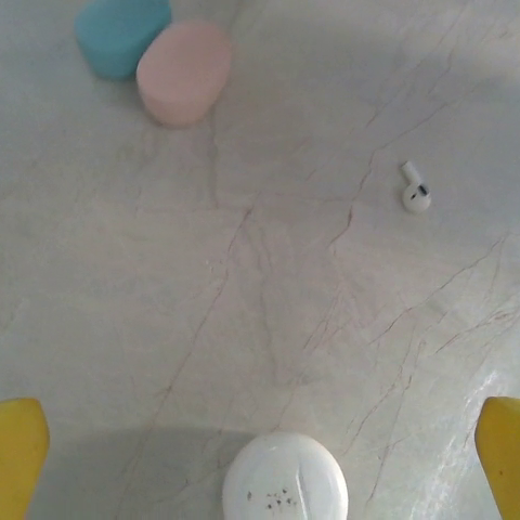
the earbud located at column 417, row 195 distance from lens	23 centimeters.
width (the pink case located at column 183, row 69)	4 centimeters.
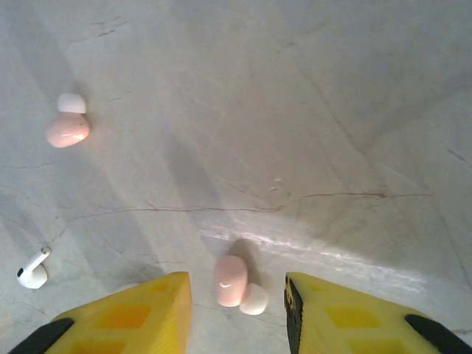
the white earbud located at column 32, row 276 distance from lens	18 centimeters.
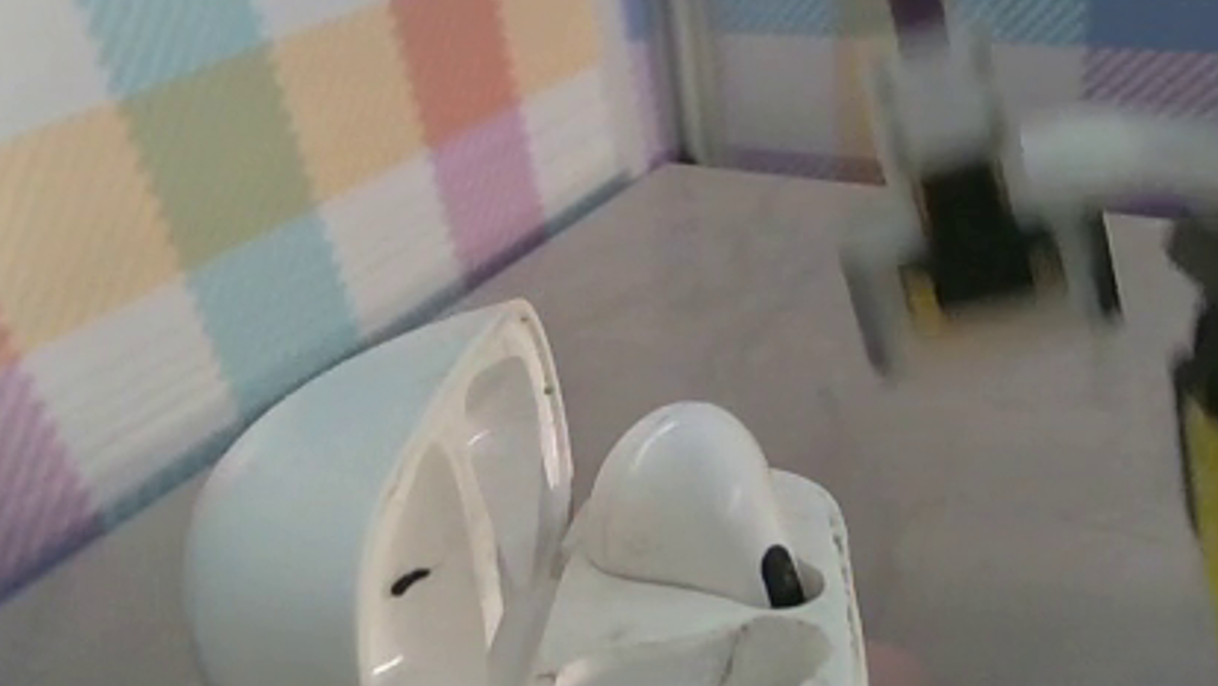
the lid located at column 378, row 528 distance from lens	6 centimeters.
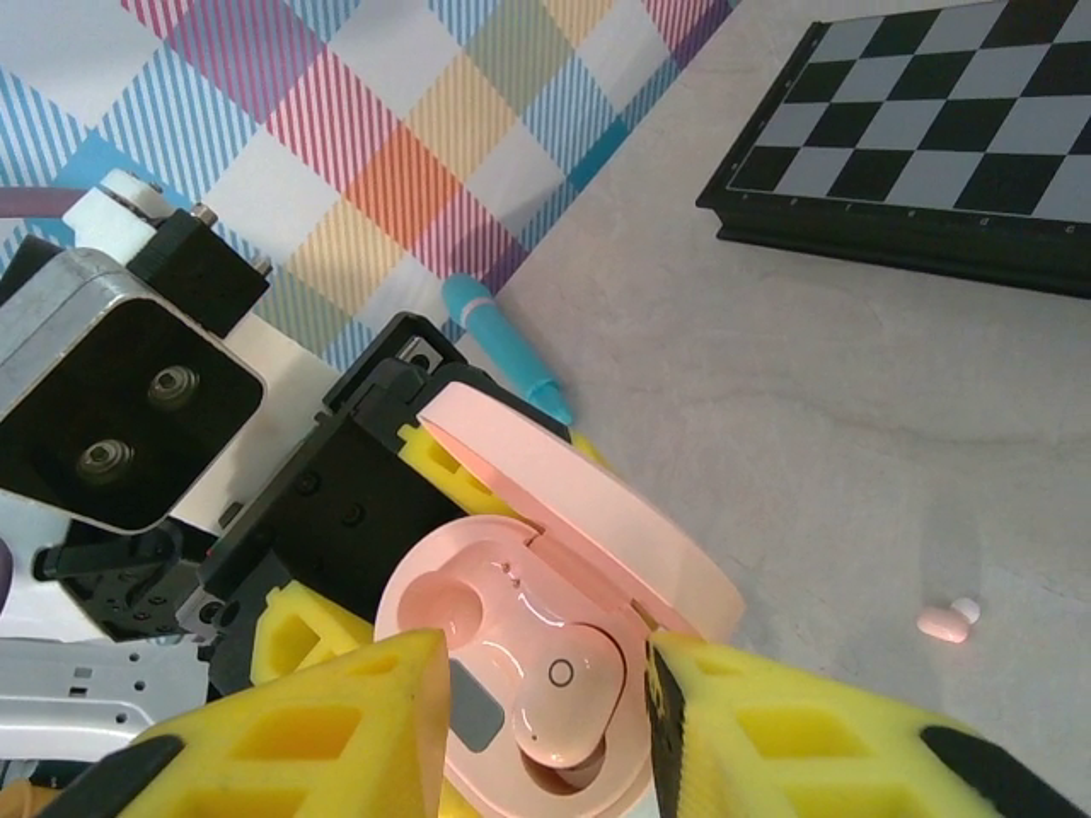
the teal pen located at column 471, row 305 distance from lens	63 centimeters.
